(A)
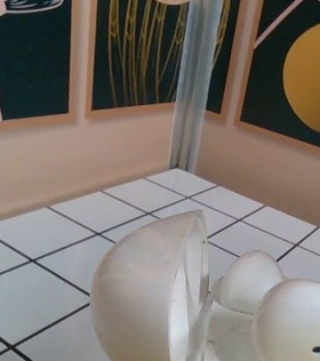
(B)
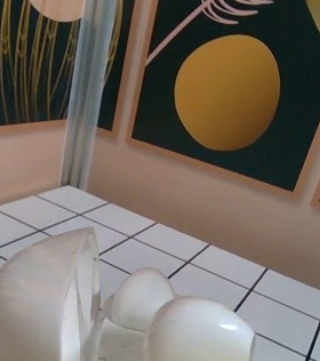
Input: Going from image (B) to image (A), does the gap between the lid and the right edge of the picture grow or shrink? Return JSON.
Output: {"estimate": "shrink"}
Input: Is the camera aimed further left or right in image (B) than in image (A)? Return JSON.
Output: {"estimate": "right"}
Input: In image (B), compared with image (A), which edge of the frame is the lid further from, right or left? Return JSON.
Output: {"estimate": "right"}
